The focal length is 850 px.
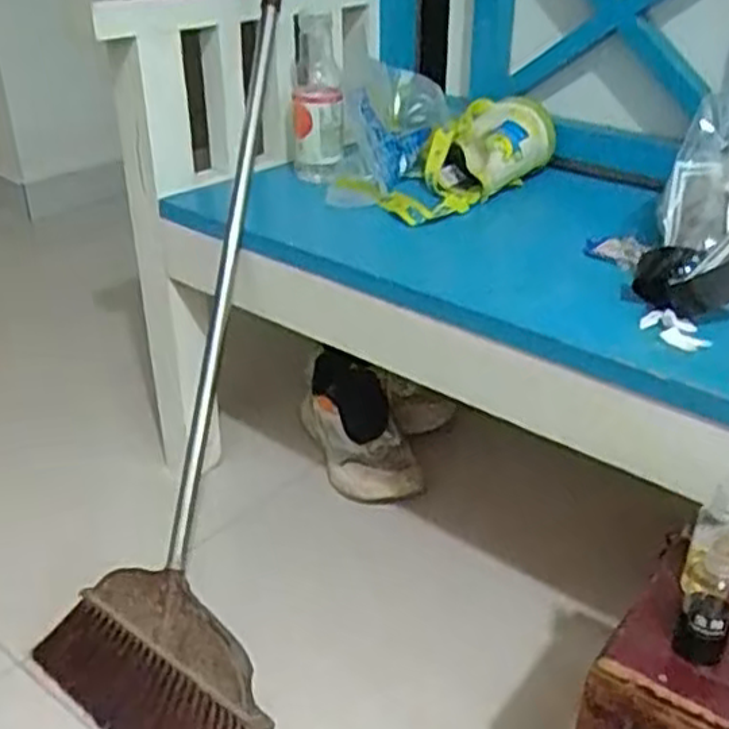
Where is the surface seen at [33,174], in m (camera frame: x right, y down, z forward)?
(-0.722, -0.413, 1.881)

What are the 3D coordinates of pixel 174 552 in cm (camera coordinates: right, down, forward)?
(-19.2, 19.1, 86.1)

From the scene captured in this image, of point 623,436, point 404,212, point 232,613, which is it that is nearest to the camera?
point 623,436

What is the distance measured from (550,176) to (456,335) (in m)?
0.423

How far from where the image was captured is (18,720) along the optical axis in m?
0.876

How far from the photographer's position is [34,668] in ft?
3.016

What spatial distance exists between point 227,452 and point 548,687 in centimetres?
60.6

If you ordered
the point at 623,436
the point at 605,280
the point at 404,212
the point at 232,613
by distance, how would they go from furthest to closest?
the point at 232,613, the point at 404,212, the point at 605,280, the point at 623,436

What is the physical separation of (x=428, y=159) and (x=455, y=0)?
0.930 feet

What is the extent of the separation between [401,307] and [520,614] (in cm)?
43.8

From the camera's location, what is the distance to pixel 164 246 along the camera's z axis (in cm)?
101.1

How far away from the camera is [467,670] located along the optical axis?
971 mm

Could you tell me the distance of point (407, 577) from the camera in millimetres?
1094

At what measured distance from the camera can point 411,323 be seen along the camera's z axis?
2.640 ft

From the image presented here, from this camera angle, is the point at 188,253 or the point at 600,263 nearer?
the point at 600,263

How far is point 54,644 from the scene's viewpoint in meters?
0.924

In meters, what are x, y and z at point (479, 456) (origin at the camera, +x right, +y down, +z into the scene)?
(0.147, 0.118, 1.075)

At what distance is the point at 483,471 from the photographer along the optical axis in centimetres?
107.6

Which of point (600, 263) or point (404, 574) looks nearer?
point (600, 263)

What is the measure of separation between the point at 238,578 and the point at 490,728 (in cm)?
39.3

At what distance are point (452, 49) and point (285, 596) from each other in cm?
79.8

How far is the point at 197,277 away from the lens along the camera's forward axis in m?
1.017

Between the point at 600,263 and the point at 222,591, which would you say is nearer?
the point at 600,263
